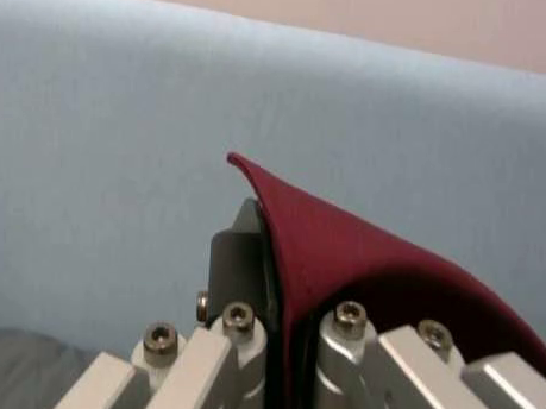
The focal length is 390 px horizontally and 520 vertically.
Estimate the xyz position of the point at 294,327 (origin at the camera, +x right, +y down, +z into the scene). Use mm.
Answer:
(5, 23, 94)

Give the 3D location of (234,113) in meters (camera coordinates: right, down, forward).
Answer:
(-0.050, -0.085, 0.483)

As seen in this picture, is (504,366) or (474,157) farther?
(474,157)

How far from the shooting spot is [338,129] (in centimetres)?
50.3

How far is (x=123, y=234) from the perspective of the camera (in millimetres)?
491

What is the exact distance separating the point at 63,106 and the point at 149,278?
199 millimetres

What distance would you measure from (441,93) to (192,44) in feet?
1.045

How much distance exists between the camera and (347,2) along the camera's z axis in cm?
59.7

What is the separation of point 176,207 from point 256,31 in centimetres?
19.7

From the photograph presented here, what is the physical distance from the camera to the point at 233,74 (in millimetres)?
476

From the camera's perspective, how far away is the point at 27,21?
433mm

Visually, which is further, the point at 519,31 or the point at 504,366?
the point at 519,31

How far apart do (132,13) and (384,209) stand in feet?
1.228

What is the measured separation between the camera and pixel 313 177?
1.670 feet

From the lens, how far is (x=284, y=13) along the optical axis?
0.591 metres

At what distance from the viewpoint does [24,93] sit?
1.457 feet
